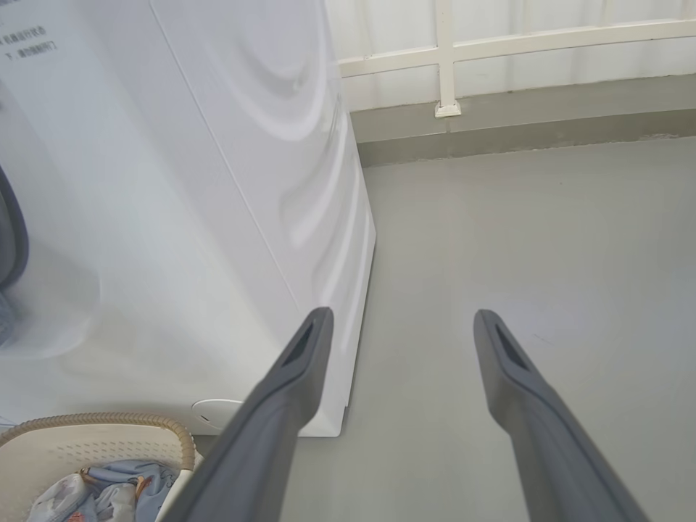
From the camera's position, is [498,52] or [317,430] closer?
[317,430]

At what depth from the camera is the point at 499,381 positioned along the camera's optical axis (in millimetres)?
79

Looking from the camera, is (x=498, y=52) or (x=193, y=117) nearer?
(x=193, y=117)

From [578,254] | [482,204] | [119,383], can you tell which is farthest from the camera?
[482,204]

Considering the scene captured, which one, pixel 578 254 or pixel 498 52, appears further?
pixel 498 52

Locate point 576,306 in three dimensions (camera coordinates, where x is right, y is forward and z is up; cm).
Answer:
(34.3, 50.1, -6.9)

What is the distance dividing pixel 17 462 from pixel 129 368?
21.5cm

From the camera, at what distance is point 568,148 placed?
0.834m

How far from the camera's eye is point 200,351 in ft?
1.052

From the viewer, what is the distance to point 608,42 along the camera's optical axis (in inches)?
29.21

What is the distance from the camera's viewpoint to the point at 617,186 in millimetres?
682

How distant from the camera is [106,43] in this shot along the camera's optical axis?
16.1 centimetres

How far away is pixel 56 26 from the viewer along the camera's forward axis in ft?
0.503

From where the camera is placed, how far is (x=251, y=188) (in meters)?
0.264

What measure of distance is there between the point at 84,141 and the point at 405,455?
1.361 feet

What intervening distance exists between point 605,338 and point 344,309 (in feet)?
1.178

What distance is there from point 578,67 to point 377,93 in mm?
549

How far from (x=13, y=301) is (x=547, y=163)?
0.942 metres

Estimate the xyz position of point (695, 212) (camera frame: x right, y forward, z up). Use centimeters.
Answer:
(63.6, 57.4, 8.9)

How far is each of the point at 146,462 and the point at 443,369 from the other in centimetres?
37.5

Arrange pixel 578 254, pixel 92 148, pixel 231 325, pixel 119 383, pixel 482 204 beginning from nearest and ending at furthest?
pixel 92 148 < pixel 231 325 < pixel 119 383 < pixel 578 254 < pixel 482 204

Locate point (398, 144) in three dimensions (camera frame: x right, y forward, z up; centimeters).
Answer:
(12.8, 90.8, 29.7)

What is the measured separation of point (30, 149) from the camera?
0.221 m
